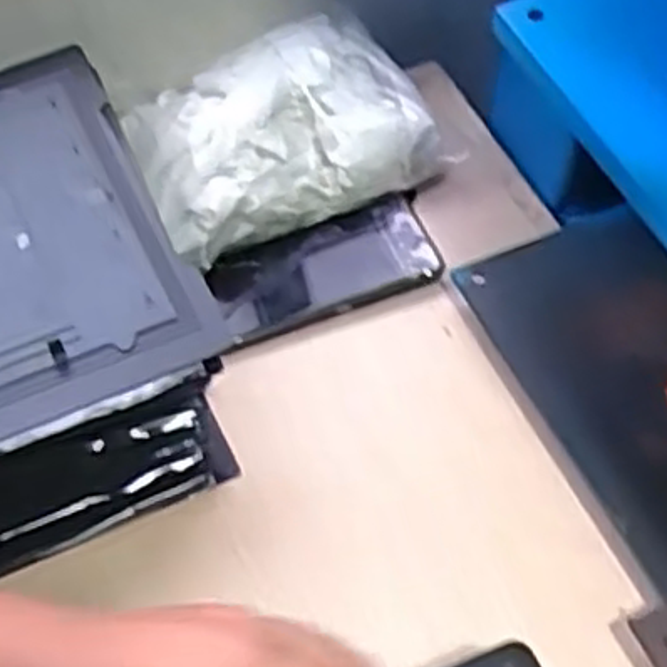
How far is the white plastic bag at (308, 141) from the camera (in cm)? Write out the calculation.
Endpoints: (149, 192), (411, 79)
Physical size ≈ 19.0 cm
Size in the image = √((411 - 149)² + (192 - 79)²) = 285 px
Focal length ≈ 1070 px
Distance = focal length × physical size / size in the image = 1070 × 19.0 / 285 = 71.3 cm
